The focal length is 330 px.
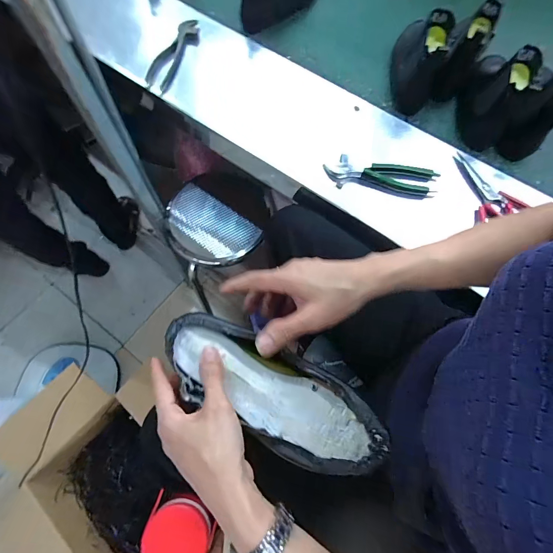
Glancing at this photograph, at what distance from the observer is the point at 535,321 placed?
183 millimetres

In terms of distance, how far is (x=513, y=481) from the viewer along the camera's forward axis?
0.16 m

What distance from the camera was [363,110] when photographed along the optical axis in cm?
61.4

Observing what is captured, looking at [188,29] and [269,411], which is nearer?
[269,411]

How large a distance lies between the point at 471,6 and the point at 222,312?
1209 millimetres

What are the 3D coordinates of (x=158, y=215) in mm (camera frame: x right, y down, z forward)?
(-304, -157, 838)

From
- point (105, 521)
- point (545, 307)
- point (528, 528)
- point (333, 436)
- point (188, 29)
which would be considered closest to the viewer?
point (528, 528)

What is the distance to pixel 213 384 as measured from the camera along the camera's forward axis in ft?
0.95

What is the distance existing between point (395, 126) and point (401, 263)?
41.8 centimetres

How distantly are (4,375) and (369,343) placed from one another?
1.37 m

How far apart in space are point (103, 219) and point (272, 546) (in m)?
1.23

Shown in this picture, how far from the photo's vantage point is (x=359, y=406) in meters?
0.32

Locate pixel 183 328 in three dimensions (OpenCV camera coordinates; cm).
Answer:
(-9.4, 5.3, 33.1)

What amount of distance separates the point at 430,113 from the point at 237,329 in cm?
59.5

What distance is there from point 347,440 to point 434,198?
0.43 m

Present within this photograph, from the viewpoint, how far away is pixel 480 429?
18.6cm

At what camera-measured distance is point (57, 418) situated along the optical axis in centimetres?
86.0

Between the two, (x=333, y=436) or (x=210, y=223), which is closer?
(x=333, y=436)

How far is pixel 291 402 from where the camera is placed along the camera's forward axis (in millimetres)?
308

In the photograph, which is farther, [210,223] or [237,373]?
[210,223]

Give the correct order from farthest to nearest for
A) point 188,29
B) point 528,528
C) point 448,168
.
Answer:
1. point 188,29
2. point 448,168
3. point 528,528

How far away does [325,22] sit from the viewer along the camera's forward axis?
79.8cm

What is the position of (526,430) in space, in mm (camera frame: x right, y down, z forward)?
(126, 78, 164)
